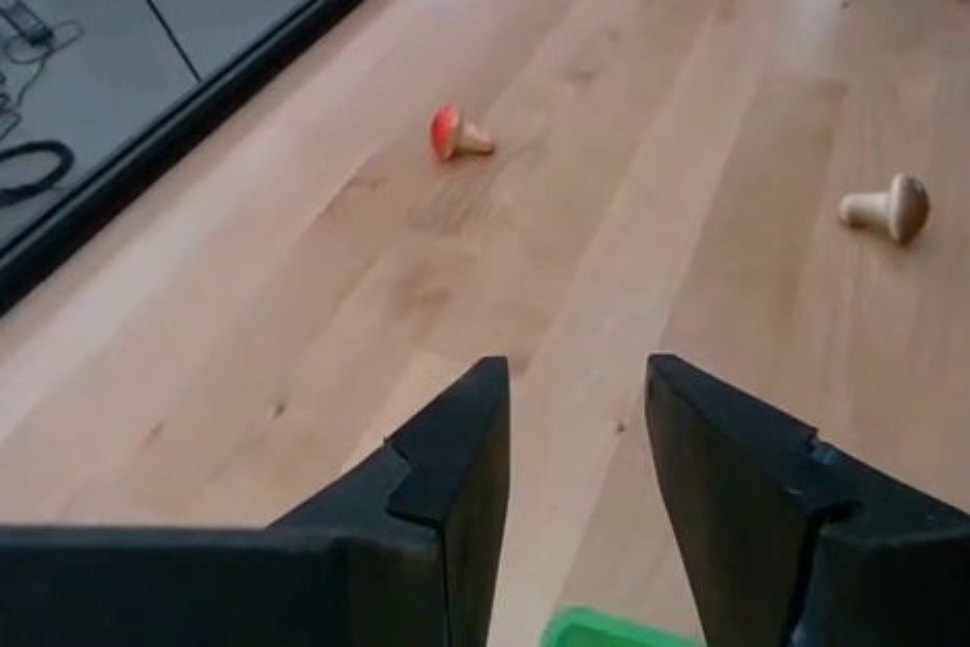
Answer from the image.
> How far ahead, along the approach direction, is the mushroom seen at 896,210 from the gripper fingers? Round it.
roughly 19 cm
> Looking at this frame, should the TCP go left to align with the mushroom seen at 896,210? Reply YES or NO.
NO
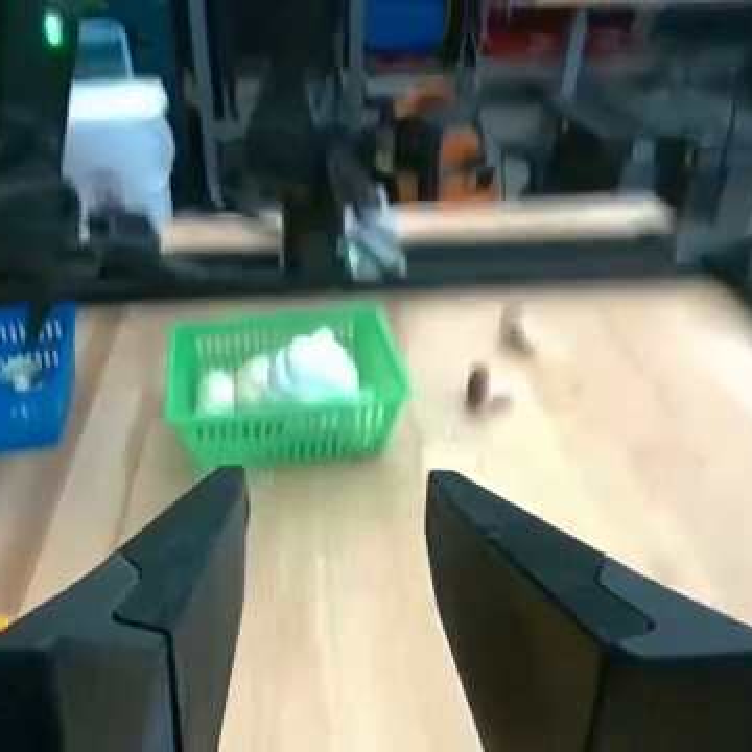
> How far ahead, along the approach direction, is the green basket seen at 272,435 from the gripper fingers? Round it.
roughly 29 cm
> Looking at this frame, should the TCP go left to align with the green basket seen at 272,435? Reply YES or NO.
YES
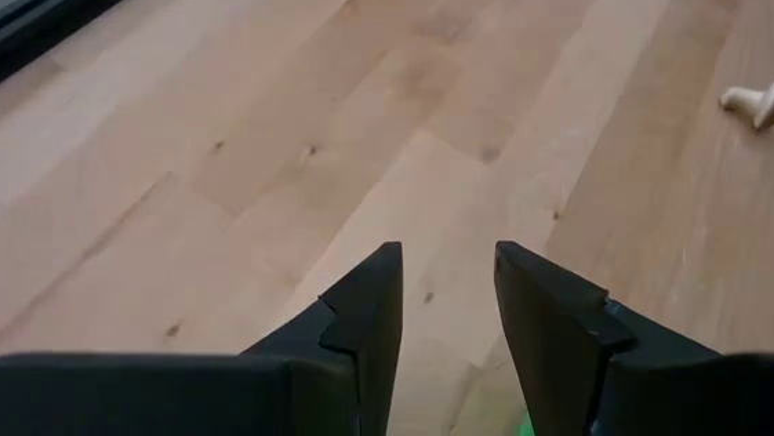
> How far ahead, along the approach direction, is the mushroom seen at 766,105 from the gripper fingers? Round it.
roughly 18 cm
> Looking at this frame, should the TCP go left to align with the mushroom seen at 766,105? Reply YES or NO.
NO
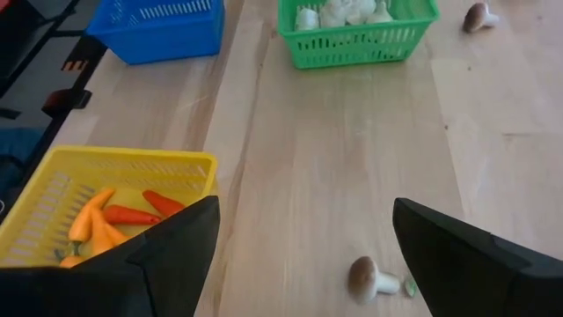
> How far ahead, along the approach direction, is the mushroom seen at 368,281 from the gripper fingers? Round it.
roughly 5 cm
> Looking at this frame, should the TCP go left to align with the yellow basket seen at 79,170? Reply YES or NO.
YES
